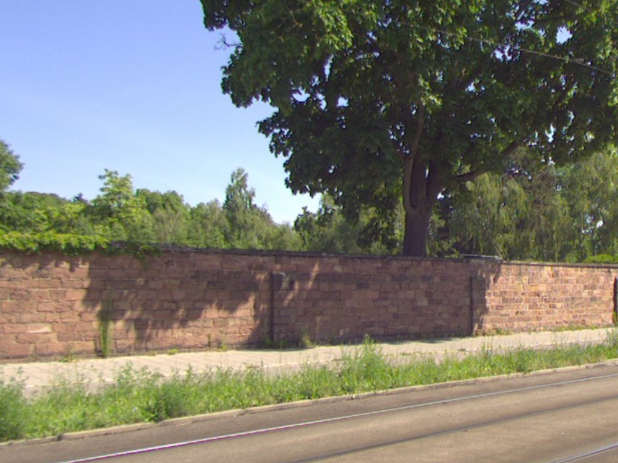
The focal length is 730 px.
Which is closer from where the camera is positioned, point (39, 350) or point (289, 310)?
point (39, 350)

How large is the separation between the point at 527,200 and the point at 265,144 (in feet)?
155

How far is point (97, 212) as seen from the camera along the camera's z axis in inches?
3062

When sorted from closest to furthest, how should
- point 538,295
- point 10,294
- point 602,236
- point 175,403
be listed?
point 175,403
point 10,294
point 538,295
point 602,236

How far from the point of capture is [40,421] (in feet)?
24.4

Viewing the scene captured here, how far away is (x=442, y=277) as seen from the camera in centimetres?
1864

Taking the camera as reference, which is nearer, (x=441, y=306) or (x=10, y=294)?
(x=10, y=294)

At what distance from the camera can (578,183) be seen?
58.3 metres

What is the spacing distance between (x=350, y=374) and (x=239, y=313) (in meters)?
5.77

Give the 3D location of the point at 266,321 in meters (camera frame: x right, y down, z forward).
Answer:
(-0.85, 1.83, 15.67)

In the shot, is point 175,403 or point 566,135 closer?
point 175,403

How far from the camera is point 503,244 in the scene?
71.0m

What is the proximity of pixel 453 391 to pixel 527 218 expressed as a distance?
5412 cm

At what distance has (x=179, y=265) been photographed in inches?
583

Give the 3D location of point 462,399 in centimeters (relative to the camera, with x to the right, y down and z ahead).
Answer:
(194, 205, 902)

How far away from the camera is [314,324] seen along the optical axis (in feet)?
54.0

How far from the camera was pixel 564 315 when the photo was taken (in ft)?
70.6

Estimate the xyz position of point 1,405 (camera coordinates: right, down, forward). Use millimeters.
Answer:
(-3042, 1707, 7893)

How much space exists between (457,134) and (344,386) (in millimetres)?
8293

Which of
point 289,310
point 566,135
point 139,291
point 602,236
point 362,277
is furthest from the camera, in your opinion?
point 602,236

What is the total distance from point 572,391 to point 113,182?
244 ft

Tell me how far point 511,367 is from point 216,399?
5.33 meters

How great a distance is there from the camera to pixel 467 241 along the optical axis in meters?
73.6
